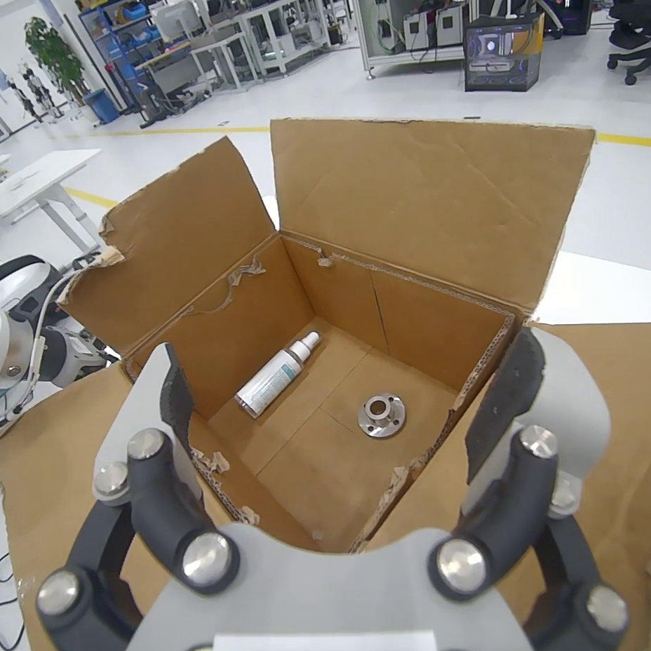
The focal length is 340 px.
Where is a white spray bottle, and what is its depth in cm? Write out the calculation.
Pixel: (277, 380)
Endpoints: (244, 408), (319, 333)
Size in the image = sqrt((319 - 244)^2 + (408 - 333)^2) = 106 px
Physical size ≈ 13.8 cm
Distance from the camera = focal length * physical size / size in the image = 340 * 13.8 / 106 = 44.3 cm
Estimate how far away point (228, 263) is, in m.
0.389
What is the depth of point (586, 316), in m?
0.410
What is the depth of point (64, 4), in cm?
406.4
